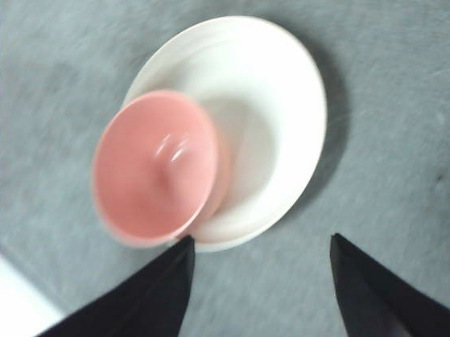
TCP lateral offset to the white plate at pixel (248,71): 1.2 centimetres to the left.
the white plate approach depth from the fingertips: 22.6 centimetres.
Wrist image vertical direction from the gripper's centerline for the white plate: Up.
